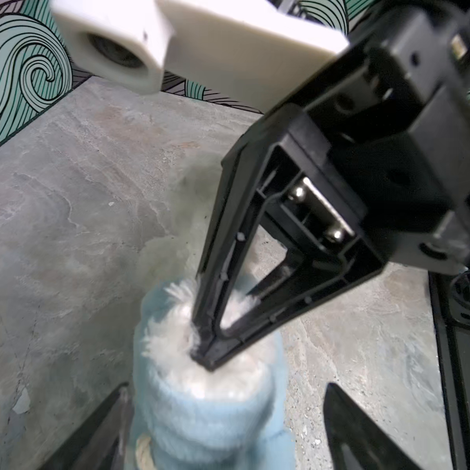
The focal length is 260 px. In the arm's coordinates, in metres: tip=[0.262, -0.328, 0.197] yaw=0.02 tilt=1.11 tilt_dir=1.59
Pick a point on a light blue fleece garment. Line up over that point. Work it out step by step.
Light blue fleece garment: pixel (197, 446)
Where the gripper would land: (225, 394)
Offset right in the picture: about -0.010 m
Offset up in the picture: about -0.014 m
Picture right, in the arm's axes = (cos(yaw), sin(yaw)) = (cos(0.02), sin(0.02)) = (1.000, 0.020)
Picture up, in the arm's axes = (-sin(yaw), cos(yaw)) = (-0.020, 1.000)
Move = offset right * picture right + offset up * picture up = -0.010 * (1.000, 0.020) + (-0.014) * (-0.020, 1.000) = (-0.010, -0.014) m
Target = tip + move = (0.262, -0.328) + (-0.010, -0.014) = (0.252, -0.342) m
Distance to move = sqrt((-0.010)^2 + (-0.014)^2) = 0.017 m
Lined up already (within 0.02 m)? 0.017 < 0.02, so yes
